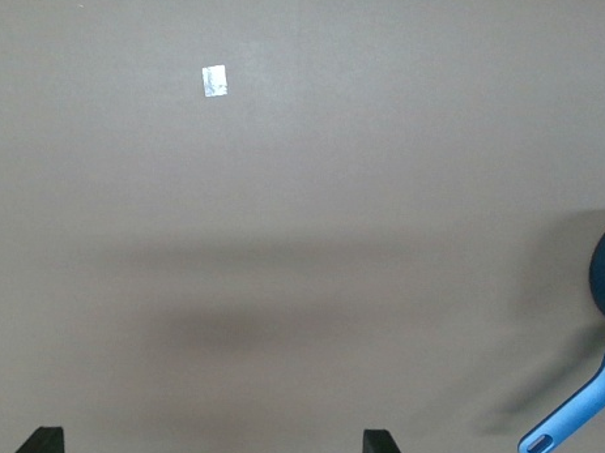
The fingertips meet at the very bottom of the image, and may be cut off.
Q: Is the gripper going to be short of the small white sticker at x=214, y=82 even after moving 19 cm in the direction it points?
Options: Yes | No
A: Yes
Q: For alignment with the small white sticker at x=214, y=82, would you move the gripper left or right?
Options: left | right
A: left
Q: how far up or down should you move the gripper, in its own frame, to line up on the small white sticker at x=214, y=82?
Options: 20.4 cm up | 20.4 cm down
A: 20.4 cm up
